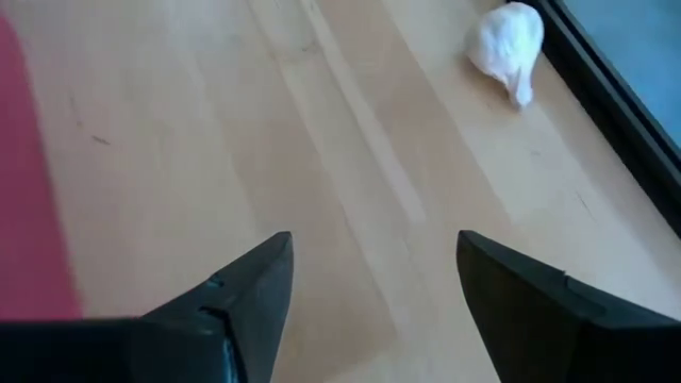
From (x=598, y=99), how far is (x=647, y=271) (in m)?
0.12

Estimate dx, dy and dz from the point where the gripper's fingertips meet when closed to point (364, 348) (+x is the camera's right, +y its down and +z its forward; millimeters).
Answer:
(3, 63, 72)

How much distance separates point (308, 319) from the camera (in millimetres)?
183

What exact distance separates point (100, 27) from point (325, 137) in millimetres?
166

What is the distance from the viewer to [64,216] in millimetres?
185

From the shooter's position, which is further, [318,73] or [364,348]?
[318,73]

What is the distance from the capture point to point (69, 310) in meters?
0.17

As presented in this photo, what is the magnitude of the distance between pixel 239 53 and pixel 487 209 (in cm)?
19.0

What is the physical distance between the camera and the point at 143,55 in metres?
0.22

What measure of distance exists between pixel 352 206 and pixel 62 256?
15.6 centimetres

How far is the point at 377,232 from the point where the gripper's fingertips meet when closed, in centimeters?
9.4

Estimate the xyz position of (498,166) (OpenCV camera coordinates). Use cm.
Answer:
(10.4, -1.7, 22.6)

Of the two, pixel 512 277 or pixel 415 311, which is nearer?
pixel 512 277

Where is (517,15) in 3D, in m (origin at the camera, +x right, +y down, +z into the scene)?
(0.111, -0.110, 0.214)

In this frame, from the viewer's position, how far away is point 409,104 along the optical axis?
0.23 meters

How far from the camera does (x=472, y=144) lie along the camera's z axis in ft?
0.75

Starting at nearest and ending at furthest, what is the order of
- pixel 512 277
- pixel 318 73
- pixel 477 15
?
1. pixel 512 277
2. pixel 318 73
3. pixel 477 15

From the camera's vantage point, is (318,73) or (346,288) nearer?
(346,288)

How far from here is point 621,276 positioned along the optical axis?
211 mm

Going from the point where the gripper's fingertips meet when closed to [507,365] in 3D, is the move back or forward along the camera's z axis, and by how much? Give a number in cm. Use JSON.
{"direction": "back", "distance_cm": 2.9}

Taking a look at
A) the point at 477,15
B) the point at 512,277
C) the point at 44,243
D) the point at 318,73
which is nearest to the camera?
the point at 512,277

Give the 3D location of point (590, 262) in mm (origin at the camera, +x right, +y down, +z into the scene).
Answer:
(154, 43, 211)

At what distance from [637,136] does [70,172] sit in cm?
35.5

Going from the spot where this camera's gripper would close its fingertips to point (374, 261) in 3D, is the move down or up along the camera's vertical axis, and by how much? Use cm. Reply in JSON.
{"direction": "down", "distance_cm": 2.0}

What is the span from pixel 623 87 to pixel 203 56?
0.943 feet

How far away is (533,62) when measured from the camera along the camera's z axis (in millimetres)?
225

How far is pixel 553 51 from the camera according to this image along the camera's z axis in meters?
0.26
